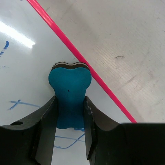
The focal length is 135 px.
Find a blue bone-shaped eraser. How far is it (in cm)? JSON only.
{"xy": [70, 92], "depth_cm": 12.6}
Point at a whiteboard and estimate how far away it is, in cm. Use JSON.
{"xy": [11, 68], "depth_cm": 13.9}
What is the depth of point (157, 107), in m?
0.235
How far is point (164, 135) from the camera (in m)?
0.032
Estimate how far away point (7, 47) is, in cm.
12.9
